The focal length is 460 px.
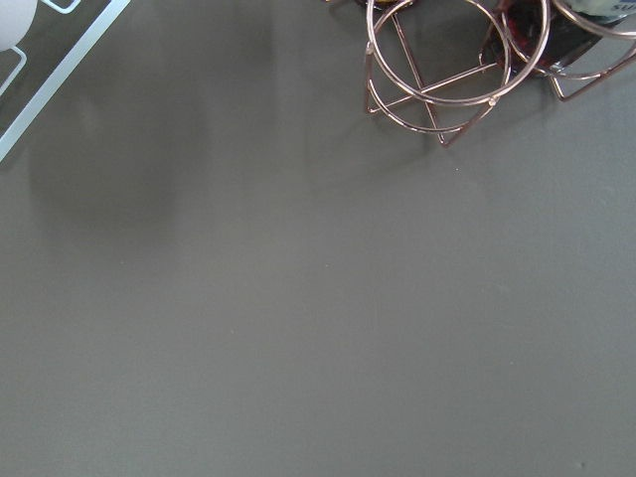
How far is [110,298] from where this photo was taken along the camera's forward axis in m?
0.36

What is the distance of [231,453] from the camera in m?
0.35

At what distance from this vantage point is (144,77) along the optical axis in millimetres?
358

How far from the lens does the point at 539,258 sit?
338 millimetres

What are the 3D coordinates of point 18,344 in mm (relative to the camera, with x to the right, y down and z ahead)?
(-238, 82, 366)

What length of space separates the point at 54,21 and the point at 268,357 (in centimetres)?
30.9

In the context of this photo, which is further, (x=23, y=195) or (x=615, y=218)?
(x=23, y=195)

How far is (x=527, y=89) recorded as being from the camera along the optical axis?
33.8 centimetres

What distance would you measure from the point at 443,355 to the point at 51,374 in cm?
30.5

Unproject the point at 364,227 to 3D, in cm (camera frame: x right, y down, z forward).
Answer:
(3.4, -1.1, 34.7)

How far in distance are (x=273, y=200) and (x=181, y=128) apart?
9.1 centimetres

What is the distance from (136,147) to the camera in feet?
1.18

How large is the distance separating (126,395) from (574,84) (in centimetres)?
41.0

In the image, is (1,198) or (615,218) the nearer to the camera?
(615,218)

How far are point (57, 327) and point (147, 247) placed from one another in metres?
0.10

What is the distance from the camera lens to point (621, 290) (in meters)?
0.33

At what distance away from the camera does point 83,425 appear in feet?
1.19

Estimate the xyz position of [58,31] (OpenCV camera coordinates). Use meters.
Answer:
(-0.202, -0.163, 0.357)

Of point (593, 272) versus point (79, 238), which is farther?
point (79, 238)

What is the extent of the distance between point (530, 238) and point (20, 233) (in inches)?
15.44

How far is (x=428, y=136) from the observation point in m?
0.34
